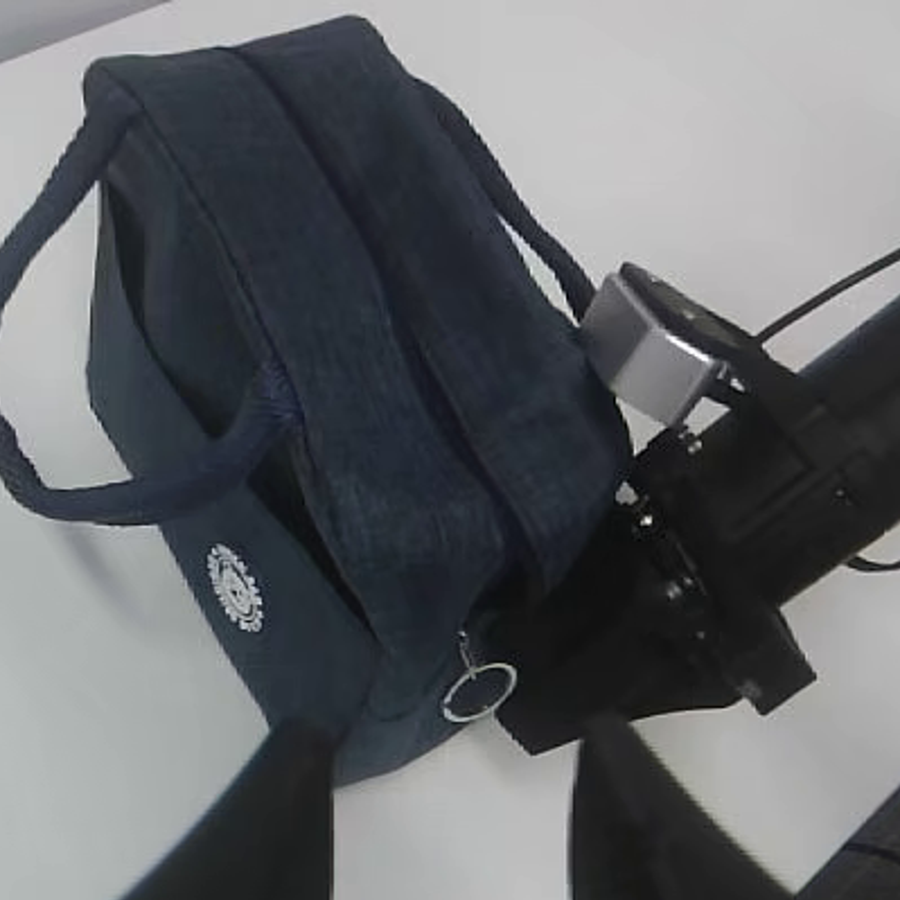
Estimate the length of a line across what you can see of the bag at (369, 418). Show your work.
Real span ≈ 18.0 cm
Opposite edges: (66, 151), (555, 582)
Span in pixels = sqrt((555 - 66)^2 + (582 - 151)^2) = 652 px
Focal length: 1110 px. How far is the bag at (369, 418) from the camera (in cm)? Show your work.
Distance from the camera = focal length * real span / span in pixels = 1110 * 18.0 / 652 = 30.6 cm
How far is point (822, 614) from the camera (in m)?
0.505
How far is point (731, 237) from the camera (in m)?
0.612
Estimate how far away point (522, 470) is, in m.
0.292
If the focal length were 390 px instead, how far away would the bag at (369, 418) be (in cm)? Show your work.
Distance from the camera = focal length * real span / span in pixels = 390 * 18.0 / 652 = 10.8 cm
